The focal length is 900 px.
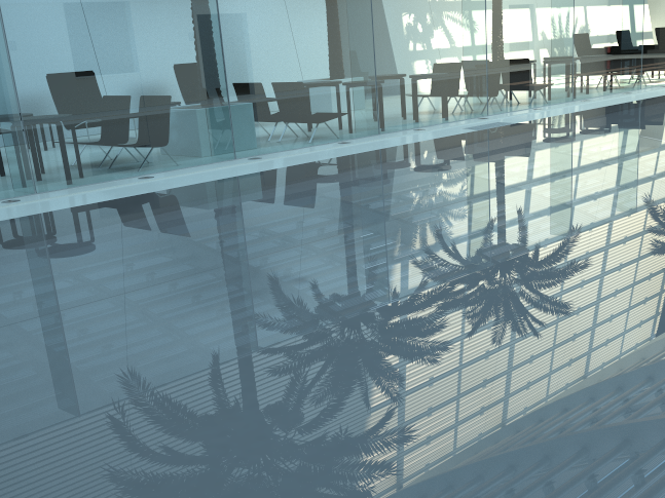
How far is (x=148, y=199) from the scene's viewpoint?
9859 millimetres

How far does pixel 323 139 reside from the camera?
1348 centimetres

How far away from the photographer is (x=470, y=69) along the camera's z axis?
15.7 metres

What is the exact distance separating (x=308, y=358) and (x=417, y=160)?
23.7 feet

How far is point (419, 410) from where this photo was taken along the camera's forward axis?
3.74m

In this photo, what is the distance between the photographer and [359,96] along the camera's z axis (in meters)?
13.9

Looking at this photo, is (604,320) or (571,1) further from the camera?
(571,1)

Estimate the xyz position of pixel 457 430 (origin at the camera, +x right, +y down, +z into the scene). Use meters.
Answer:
(0.50, 0.73, 3.51)

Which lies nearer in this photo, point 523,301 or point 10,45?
point 523,301

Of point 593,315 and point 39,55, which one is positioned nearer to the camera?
point 593,315

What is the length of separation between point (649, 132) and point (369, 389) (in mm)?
9897

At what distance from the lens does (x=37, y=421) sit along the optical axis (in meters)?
3.98

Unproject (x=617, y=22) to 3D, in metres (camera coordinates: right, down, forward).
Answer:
(5.90, -4.66, 18.92)

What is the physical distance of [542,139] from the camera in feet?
41.9

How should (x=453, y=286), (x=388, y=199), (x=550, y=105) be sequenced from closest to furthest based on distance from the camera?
(x=453, y=286) < (x=388, y=199) < (x=550, y=105)

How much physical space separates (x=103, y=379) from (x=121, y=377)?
0.29 feet

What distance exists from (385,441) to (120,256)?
4.22 m

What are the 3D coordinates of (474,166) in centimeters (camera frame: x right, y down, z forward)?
(166, -95, 1059)

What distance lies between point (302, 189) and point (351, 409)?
20.2ft

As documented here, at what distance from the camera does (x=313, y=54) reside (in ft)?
43.3

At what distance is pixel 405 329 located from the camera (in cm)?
485

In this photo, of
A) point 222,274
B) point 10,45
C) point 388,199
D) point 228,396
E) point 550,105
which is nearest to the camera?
point 228,396

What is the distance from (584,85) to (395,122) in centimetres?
573
